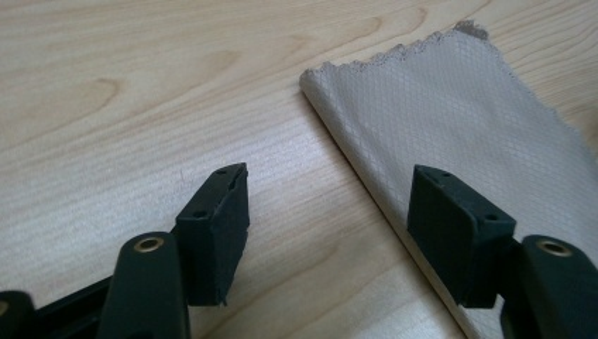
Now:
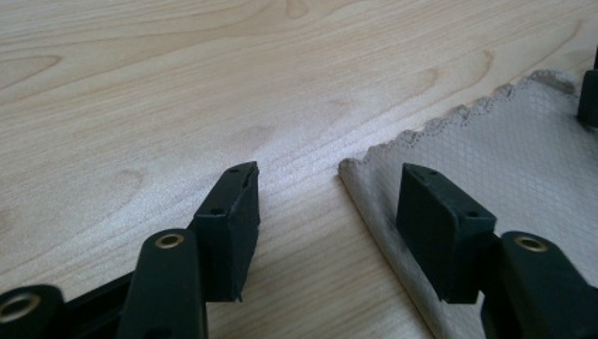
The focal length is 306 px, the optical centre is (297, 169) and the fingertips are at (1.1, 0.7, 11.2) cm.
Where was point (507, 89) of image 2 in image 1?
[437, 36]
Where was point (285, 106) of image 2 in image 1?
[251, 37]
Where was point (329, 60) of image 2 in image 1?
[289, 4]
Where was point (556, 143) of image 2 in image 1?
[476, 77]
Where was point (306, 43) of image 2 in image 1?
out of view
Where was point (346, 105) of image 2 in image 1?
[304, 39]
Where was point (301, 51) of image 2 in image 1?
out of view
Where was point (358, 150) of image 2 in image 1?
[315, 65]
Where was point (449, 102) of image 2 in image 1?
[390, 43]
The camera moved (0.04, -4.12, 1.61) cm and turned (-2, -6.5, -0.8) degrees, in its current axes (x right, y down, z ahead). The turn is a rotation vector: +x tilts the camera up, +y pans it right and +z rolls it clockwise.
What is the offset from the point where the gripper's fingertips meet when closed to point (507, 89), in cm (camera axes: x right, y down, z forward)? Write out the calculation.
Match in image 1: (437, 36)
Lens distortion: small
With the camera's turn undone = (437, 36) rotated by (2, 6.5, 0.8) degrees = (486, 17)
Shift in y = 17 - 89 = -72 px
Pixels from centre = 17 - 169 = -152 px
Depth = (focal length × move down - pixels from centre × move ahead) / shift = (306 × (-4.12) - (-152) × 1.61) / (-72) = (-1260.72 - (-244.72)) / (-72) = -1016 / (-72) = 14.1 cm
Right of the camera = (x - centre x) × depth / focal length = (507 - 297) × 14.1 / 306 = 9.7 cm
Down from the camera = (y - centre y) × depth / focal length = (89 - 169) × 14.1 / 306 = -3.7 cm
Offset = (right, down, depth) - fingertips = (9.7, -3.7, 14.1) - (1.1, 0.7, 11.2) = (8.6, -4.4, 2.9) cm
Is that point where the fingertips would close? no
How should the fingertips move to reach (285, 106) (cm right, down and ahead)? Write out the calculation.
Match in image 1: (251, 37)
Lens distortion: small
With the camera's turn undone = (251, 37) rotated by (2, 6.5, 0.8) degrees = (288, 25)
Shift in y = 25 - 106 = -81 px
Pixels from centre = 25 - 169 = -144 px
Depth = (focal length × move down - pixels from centre × move ahead) / shift = (306 × (-4.12) - (-144) × 1.61) / (-81) = (-1260.72 - (-231.84)) / (-81) = -1028.88 / (-81) = 12.7 cm
Right of the camera = (x - centre x) × depth / focal length = (285 - 297) × 12.7 / 306 = -0.5 cm
Down from the camera = (y - centre y) × depth / focal length = (106 - 169) × 12.7 / 306 = -2.6 cm
Offset = (right, down, depth) - fingertips = (-0.5, -2.6, 12.7) - (1.1, 0.7, 11.2) = (-1.6, -3.3, 1.5) cm
Is that point where the fingertips would close? no
